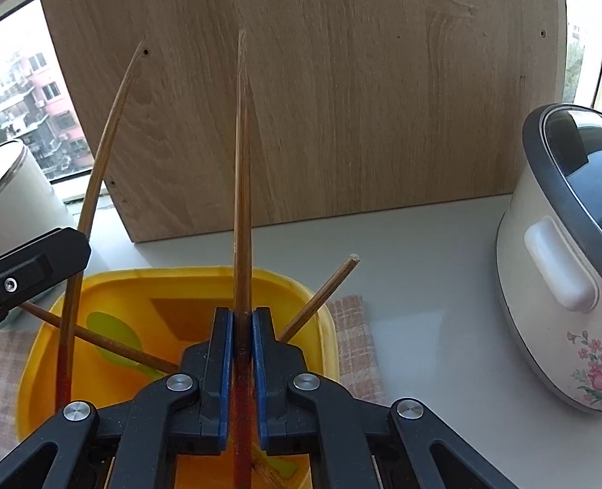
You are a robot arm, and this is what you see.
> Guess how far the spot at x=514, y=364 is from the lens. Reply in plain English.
Approximately 24.0 centimetres.
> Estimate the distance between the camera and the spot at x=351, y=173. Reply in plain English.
Depth: 33.5 centimetres.
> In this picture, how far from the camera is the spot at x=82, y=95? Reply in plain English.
Roughly 24.3 centimetres from the viewpoint.
